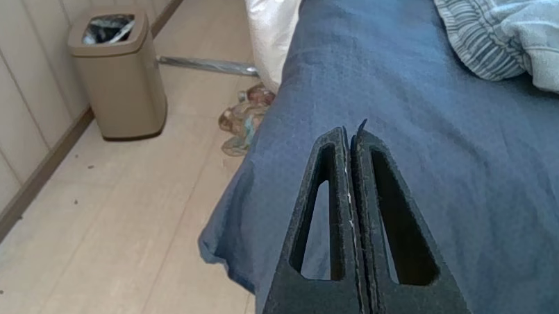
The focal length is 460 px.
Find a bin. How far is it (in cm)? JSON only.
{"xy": [115, 61], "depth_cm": 120.5}
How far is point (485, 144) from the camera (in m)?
0.39
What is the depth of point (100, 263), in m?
1.09
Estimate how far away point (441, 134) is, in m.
0.40
